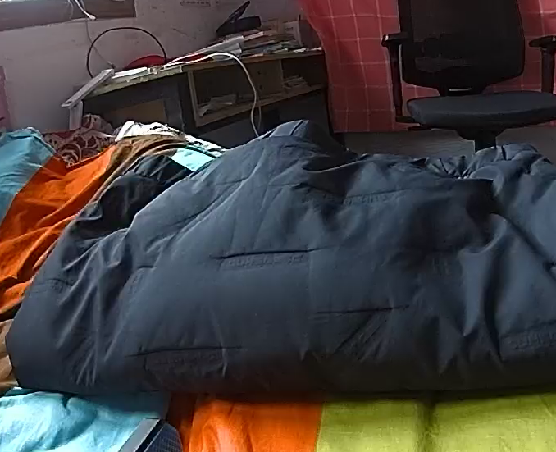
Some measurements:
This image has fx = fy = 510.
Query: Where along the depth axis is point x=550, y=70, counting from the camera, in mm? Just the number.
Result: 1414
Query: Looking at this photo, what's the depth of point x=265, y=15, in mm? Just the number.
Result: 1945
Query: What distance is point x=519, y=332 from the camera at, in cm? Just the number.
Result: 25.2
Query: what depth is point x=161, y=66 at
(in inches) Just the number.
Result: 48.2
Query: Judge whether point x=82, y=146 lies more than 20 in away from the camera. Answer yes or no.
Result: yes
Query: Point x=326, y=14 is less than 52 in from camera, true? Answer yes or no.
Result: no
